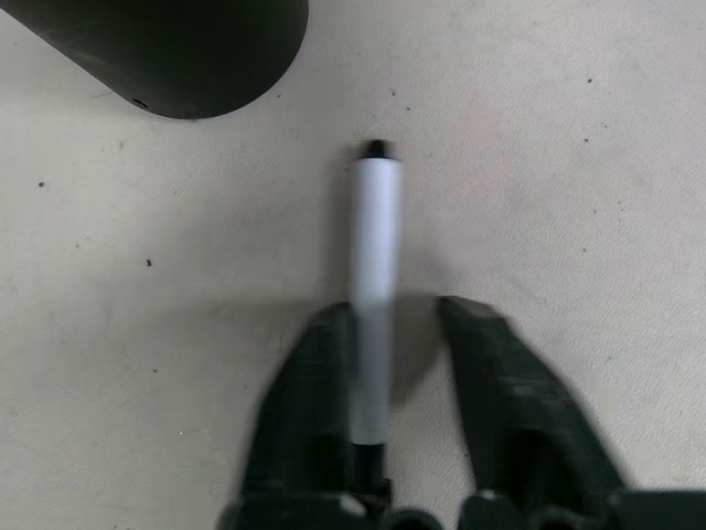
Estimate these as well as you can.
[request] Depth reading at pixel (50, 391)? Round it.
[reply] 11 cm
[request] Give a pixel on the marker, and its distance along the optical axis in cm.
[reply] (373, 290), 10 cm
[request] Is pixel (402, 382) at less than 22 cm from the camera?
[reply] Yes
